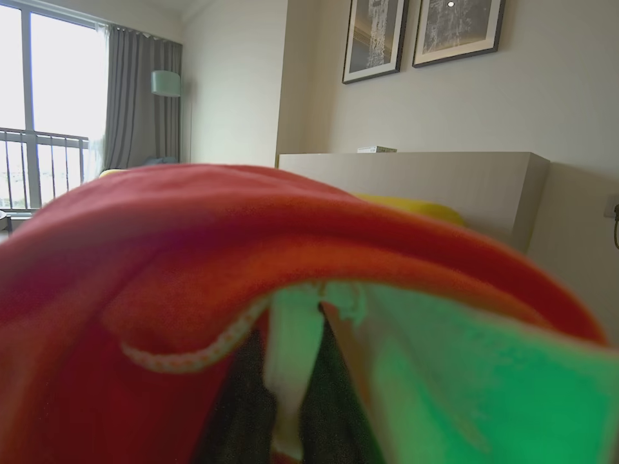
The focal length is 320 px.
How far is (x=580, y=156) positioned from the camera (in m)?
1.183

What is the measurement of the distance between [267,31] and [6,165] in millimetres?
2535

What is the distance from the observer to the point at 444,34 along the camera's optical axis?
154.3 cm

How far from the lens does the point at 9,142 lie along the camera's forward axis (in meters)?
2.505

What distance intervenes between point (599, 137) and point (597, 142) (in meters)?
0.016

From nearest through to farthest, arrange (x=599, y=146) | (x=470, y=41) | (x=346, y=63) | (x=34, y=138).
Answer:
(x=599, y=146) < (x=470, y=41) < (x=346, y=63) < (x=34, y=138)

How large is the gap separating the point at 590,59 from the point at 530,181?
1.679 feet

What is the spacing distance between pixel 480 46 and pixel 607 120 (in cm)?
59.5

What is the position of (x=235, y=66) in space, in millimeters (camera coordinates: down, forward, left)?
(-1279, 2391, 571)

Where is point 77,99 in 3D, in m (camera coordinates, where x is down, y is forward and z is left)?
(-1.246, 2.777, 2.171)

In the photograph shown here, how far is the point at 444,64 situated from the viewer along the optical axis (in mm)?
1542

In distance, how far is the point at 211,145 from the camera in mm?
2706

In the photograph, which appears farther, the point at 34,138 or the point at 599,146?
the point at 34,138

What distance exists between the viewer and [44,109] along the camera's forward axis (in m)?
2.628

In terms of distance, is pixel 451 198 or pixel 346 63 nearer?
pixel 451 198

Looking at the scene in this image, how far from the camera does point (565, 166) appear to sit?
1.209m

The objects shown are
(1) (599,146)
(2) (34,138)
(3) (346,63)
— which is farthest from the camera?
(2) (34,138)

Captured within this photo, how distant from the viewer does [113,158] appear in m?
2.879

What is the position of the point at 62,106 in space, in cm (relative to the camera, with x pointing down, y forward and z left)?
(-115.8, 271.0, 227.4)

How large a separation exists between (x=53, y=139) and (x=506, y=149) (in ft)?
11.442

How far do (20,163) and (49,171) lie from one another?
0.225 meters

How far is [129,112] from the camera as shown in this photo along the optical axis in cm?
288.9

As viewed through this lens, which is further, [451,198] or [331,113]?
[331,113]
